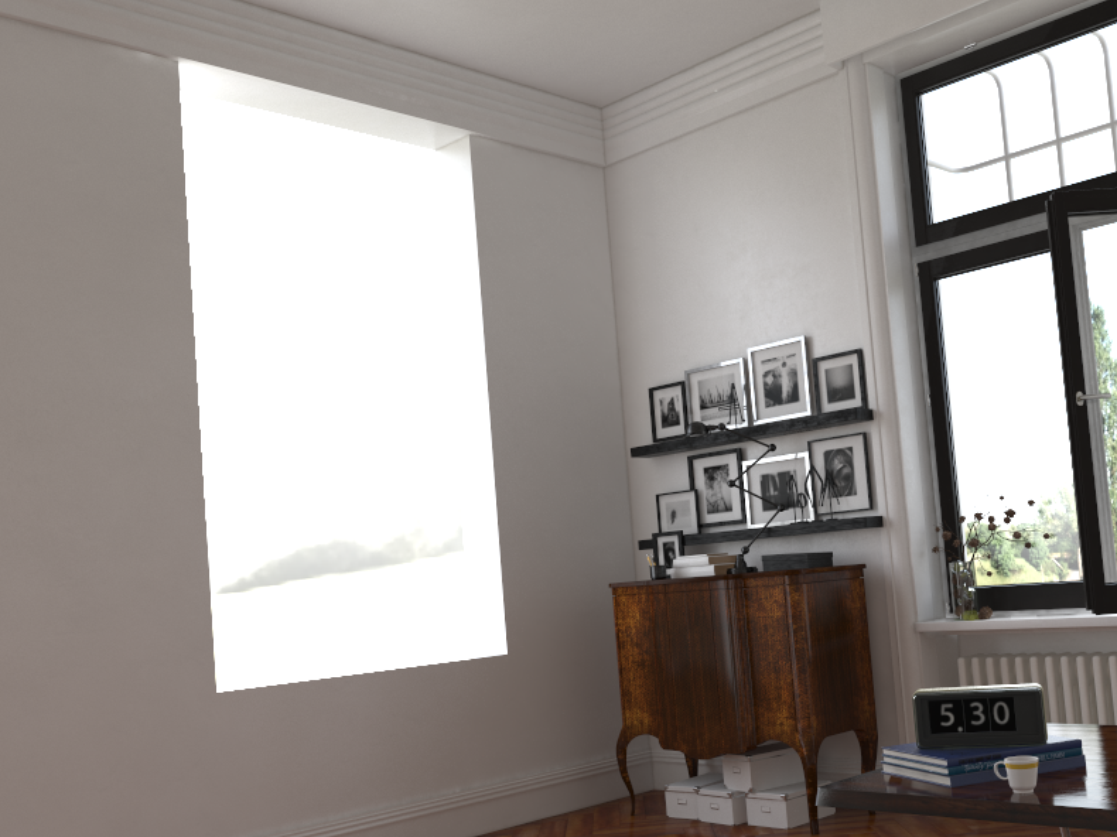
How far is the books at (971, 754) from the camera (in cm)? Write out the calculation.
Edges: (883, 760), (1082, 754)
Real span ≈ 43.8 cm
Apparent span = sqrt((1082 - 883)^2 + (760 - 754)^2) = 199 px
Focal length ≈ 1250 px
Distance from the camera = focal length * real span / apparent span = 1250 * 43.8 / 199 = 275.1 cm
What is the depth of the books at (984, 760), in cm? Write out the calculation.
Edges: (883, 760), (1084, 757)
Real span ≈ 44.1 cm
Apparent span = sqrt((1084 - 883)^2 + (760 - 757)^2) = 201 px
Distance from the camera = focal length * real span / apparent span = 1250 * 44.1 / 201 = 274.3 cm
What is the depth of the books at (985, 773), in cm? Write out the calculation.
Edges: (883, 765), (1083, 768)
Real span ≈ 44.1 cm
Apparent span = sqrt((1083 - 883)^2 + (768 - 765)^2) = 200 px
Distance from the camera = focal length * real span / apparent span = 1250 * 44.1 / 200 = 275.6 cm
